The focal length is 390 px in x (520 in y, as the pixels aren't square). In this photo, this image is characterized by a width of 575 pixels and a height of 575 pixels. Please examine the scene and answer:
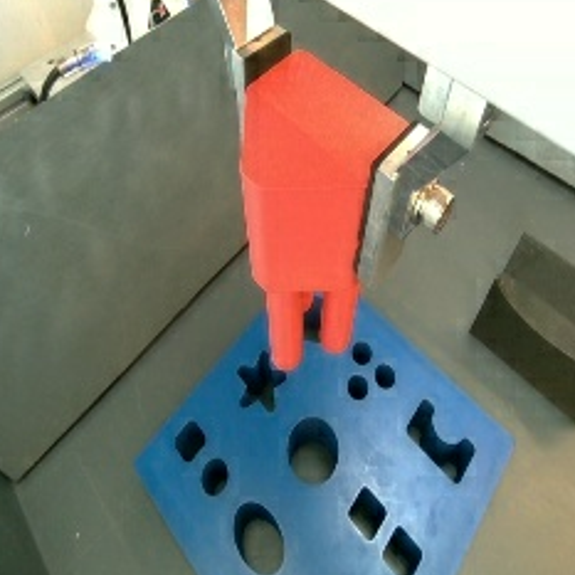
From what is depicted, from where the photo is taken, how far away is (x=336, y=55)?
53.3 cm

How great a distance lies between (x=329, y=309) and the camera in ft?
0.57

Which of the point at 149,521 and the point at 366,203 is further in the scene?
the point at 149,521

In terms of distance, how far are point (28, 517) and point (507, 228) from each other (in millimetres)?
570

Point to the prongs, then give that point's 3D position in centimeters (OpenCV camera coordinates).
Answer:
(299,329), at (0.6, 1.4, 17.4)

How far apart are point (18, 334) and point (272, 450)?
0.785 feet

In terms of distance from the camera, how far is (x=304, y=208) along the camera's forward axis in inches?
4.81

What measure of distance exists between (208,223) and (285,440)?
222mm

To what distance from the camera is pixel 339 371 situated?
0.35 metres

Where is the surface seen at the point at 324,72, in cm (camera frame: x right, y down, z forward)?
(1.4, -6.0, 14.3)

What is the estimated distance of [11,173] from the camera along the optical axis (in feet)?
1.07

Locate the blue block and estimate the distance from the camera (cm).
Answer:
(440, 494), 30.1 cm

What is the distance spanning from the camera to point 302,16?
49.2cm

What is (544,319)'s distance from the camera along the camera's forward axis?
0.41 metres

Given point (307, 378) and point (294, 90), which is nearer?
point (294, 90)

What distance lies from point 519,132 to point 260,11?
51.1cm

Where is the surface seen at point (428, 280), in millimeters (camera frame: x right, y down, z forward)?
(165, -7, 450)

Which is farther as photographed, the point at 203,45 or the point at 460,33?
the point at 203,45

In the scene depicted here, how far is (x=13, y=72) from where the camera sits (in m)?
0.64
